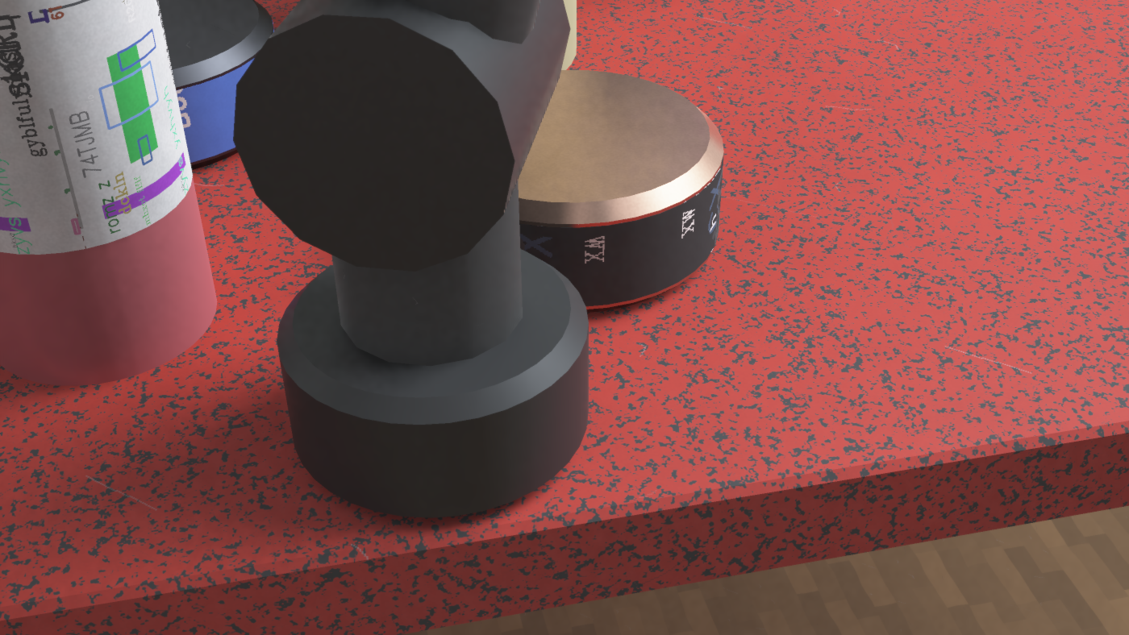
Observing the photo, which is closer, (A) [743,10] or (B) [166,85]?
(B) [166,85]

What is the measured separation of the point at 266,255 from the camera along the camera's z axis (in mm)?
391

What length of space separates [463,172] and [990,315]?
0.581 feet

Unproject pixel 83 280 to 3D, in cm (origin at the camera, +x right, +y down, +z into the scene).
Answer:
(-11.6, -0.9, 32.6)

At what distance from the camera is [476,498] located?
297 millimetres

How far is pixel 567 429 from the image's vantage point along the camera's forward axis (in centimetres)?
30.6

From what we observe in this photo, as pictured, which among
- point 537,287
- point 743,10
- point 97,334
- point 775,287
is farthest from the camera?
point 743,10

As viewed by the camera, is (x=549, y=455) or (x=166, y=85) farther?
(x=166, y=85)

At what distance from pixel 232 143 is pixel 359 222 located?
7.32 inches

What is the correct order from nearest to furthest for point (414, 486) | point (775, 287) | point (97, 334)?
1. point (414, 486)
2. point (97, 334)
3. point (775, 287)

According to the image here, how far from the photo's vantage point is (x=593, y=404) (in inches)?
13.19

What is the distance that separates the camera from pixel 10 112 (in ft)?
0.976

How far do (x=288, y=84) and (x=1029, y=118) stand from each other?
0.965 feet

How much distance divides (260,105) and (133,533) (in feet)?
0.356

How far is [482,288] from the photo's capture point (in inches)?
11.25

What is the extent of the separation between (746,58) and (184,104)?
7.93 inches

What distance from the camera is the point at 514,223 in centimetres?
28.8

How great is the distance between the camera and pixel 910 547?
151.2cm

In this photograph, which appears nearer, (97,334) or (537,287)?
(537,287)

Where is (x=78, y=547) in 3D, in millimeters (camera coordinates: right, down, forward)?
(-107, 51, 297)

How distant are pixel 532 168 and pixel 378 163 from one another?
0.364 ft

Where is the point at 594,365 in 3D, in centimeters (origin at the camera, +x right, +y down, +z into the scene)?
(0.8, 1.2, 34.8)

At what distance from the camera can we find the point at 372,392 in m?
0.284
